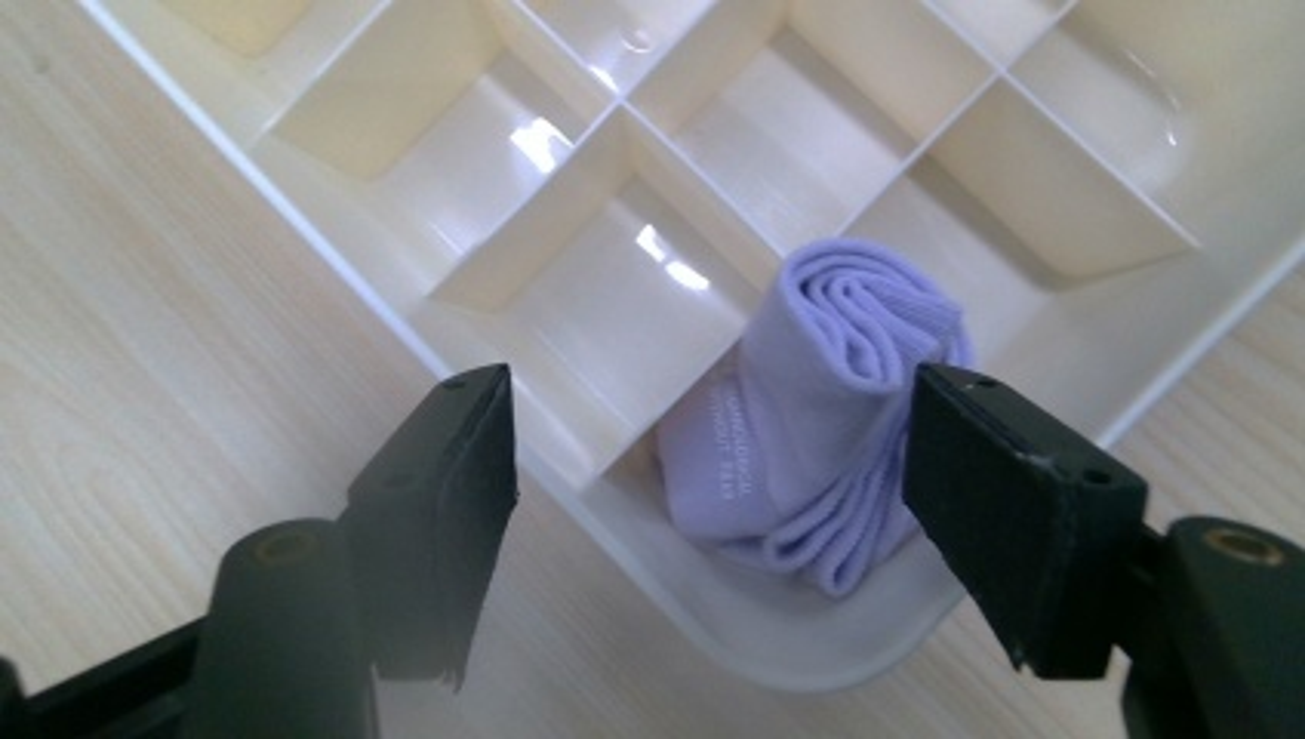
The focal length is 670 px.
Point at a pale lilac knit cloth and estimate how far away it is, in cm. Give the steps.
Position in the image: (780, 438)
Opposite edges: (727, 555), (934, 287)
Apparent size = sqrt((934 - 727)^2 + (555 - 287)^2) = 339 px
Physical size ≈ 7.3 cm
Depth = focal length * physical size / apparent size = 670 * 7.3 / 339 = 14.4 cm
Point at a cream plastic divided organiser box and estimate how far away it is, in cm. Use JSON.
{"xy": [623, 161], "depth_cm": 17.9}
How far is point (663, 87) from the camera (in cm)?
16.2
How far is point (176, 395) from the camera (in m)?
0.208
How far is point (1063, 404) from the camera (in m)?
0.138
